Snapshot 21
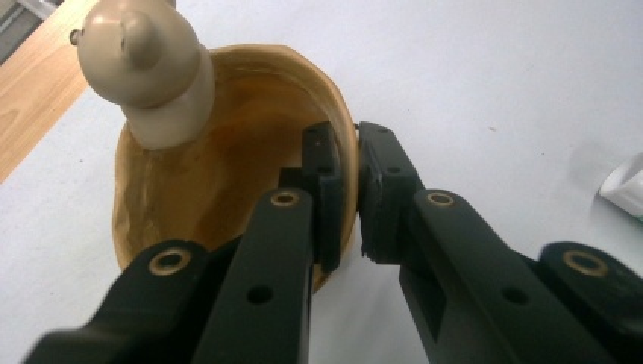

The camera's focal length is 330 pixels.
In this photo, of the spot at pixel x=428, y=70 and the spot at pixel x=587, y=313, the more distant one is the spot at pixel x=428, y=70.
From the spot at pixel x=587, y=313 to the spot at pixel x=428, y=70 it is 14.4 centimetres.
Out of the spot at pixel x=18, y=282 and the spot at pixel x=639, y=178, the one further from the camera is the spot at pixel x=18, y=282.
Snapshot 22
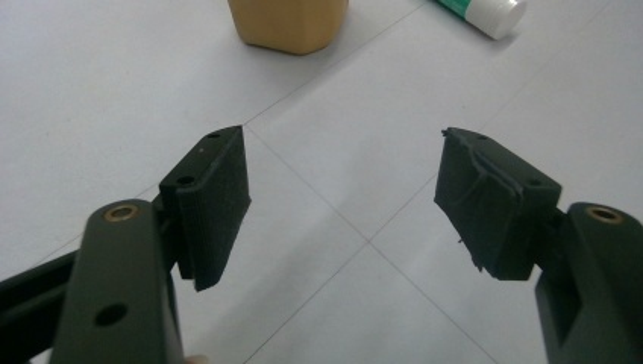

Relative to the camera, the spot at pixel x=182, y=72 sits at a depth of 20.2 centimetres.
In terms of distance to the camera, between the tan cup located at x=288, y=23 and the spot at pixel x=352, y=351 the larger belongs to the tan cup located at x=288, y=23.
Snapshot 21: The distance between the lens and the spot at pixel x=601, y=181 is 14.8 centimetres.
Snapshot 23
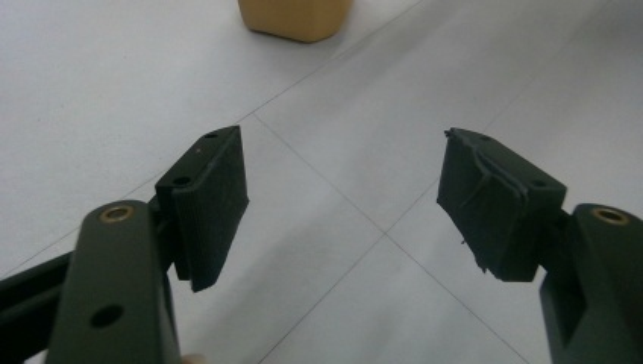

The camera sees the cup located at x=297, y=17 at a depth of 18.2 centimetres.
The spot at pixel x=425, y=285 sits 13.4 centimetres from the camera.
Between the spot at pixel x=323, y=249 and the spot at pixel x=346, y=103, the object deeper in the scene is the spot at pixel x=346, y=103.
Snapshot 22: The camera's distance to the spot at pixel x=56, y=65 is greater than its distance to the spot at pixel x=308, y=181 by 3.8 centimetres.
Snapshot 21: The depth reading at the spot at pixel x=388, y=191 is 8.5 centimetres.
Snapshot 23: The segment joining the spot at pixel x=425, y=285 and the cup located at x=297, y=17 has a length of 15.3 centimetres.
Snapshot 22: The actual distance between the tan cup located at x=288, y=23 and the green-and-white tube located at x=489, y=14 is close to 12.4 centimetres.
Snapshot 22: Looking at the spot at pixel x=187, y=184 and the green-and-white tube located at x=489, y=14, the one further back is the green-and-white tube located at x=489, y=14.
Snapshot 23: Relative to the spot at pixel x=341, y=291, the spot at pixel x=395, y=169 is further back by 3.0 centimetres.
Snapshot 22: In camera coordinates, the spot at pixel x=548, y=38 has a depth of 21.7 centimetres.
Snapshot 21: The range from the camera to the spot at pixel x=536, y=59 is 16.7 centimetres.
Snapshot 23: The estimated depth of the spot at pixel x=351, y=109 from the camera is 17.8 centimetres.
